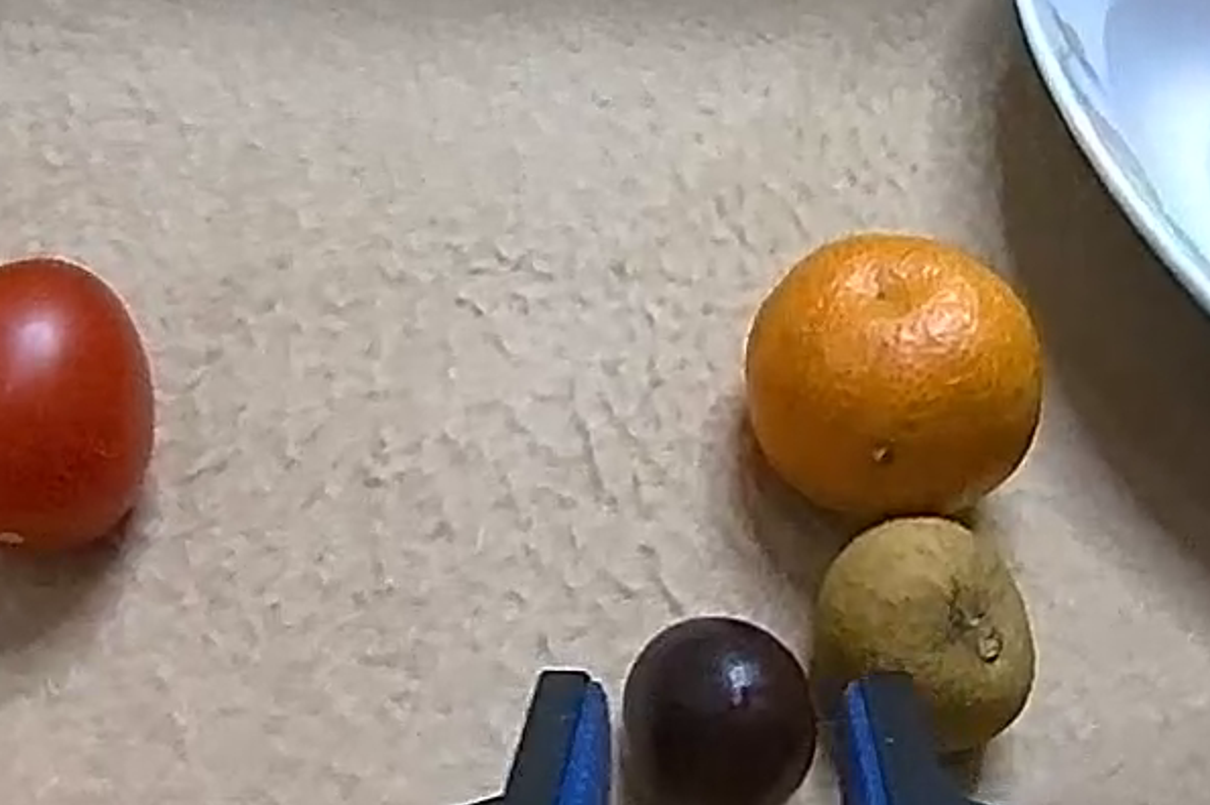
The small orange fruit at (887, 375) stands 2.8 centimetres high.
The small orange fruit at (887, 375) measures 3.6 centimetres across.
